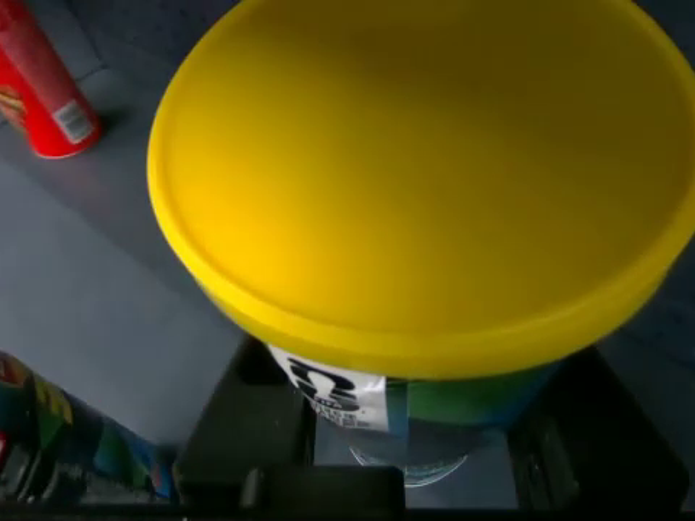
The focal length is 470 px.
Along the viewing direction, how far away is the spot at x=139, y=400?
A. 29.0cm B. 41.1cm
A. 29.0cm

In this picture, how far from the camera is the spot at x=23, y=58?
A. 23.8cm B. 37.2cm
B. 37.2cm

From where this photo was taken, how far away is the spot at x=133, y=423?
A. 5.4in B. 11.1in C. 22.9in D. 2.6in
B. 11.1in

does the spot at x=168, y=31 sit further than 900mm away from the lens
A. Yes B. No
B. No

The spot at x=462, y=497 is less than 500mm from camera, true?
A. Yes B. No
A. Yes

